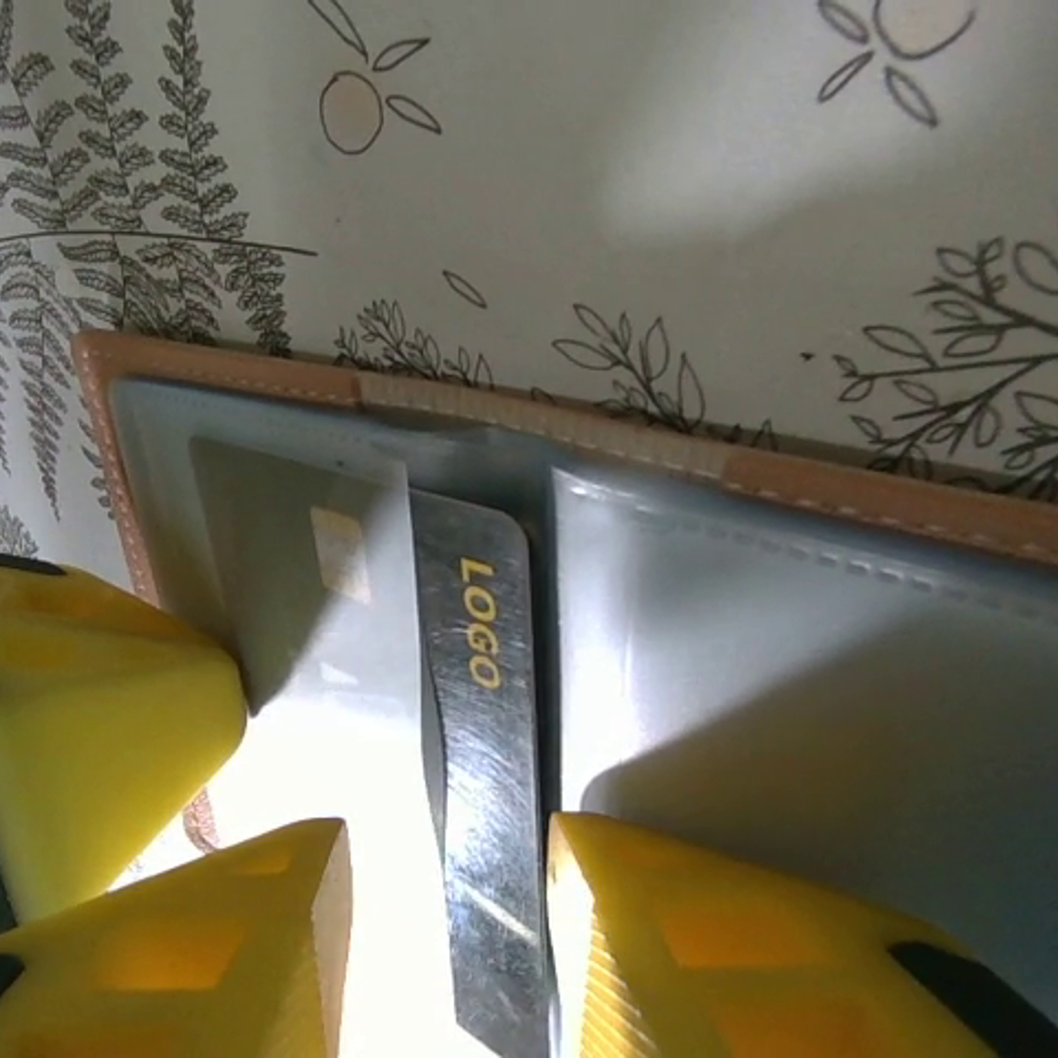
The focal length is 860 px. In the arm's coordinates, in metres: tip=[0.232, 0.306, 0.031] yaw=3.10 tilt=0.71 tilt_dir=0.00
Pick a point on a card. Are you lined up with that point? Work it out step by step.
Card: at (479, 662)
Going straight down, the gripper lands at: (509, 800)
Error right in the image: about -0.005 m
Error up in the image: about 0.018 m
Image right, in the arm's axes = (cos(yaw), sin(yaw)) = (cos(3.10), sin(3.10)) = (-0.999, 0.042)
Image up, in the arm's axes = (-sin(yaw), cos(yaw)) = (-0.042, -0.999)
Move = error right * image right + error up * image up = -0.005 * (-0.999, 0.042) + 0.018 * (-0.042, -0.999) = (0.004, -0.018) m
Goal = tip + move = (0.232, 0.306) + (0.004, -0.018) = (0.236, 0.288) m
Distance to move = sqrt(0.004^2 + (-0.018)^2) = 0.018 m
Lined up (within 0.02 m)? 0.018 < 0.02, so yes
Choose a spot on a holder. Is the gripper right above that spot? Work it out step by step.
Holder: at (876, 662)
Going straight down, the gripper lands at: (509, 800)
Error right in the image: about 0.034 m
Error up in the image: about 0.032 m
Image right, in the arm's axes = (cos(yaw), sin(yaw)) = (cos(3.10), sin(3.10)) = (-0.999, 0.042)
Image up, in the arm's axes = (-sin(yaw), cos(yaw)) = (-0.042, -0.999)
Move = error right * image right + error up * image up = 0.034 * (-0.999, 0.042) + 0.032 * (-0.042, -0.999) = (-0.035, -0.031) m
Goal = tip + move = (0.232, 0.306) + (-0.035, -0.031) = (0.197, 0.275) m
Distance to move = sqrt((-0.035)^2 + (-0.031)^2) = 0.047 m
Lined up (within 0.02 m)? 0.047 >= 0.02, so no
